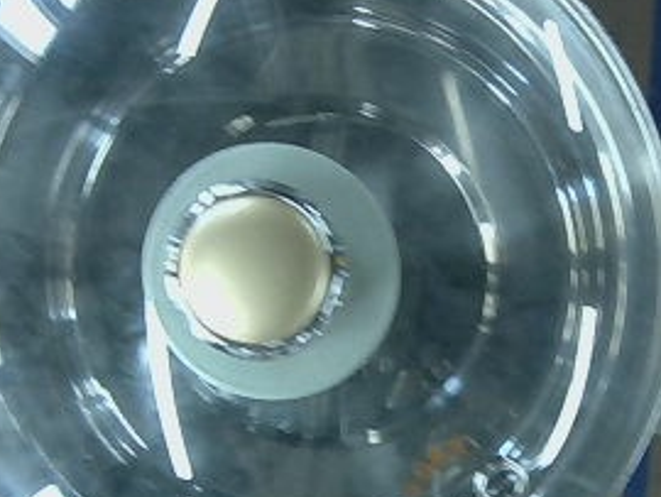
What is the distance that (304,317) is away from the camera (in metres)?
0.290

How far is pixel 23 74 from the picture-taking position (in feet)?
1.222

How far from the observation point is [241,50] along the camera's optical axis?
37.3cm

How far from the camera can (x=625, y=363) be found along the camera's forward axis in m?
0.341

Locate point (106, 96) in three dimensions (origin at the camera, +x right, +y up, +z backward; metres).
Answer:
(-0.070, 0.048, -0.377)

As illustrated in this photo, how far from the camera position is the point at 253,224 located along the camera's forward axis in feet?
0.935

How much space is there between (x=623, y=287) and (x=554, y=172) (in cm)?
4.2

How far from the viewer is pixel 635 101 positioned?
1.093 feet

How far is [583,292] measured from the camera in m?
0.348

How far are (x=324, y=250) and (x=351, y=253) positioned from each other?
0.72 inches

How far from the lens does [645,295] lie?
33.9cm

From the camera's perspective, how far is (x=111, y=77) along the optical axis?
1.233 feet

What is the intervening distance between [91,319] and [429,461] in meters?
0.118

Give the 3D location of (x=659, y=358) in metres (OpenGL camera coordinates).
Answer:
(0.101, -0.034, -0.338)

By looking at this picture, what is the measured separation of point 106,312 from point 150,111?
0.066 m

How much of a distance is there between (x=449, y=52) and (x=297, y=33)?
0.161 ft

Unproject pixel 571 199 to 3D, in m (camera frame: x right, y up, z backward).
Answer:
(0.075, 0.016, -0.349)

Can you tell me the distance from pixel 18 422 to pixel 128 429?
0.110 feet
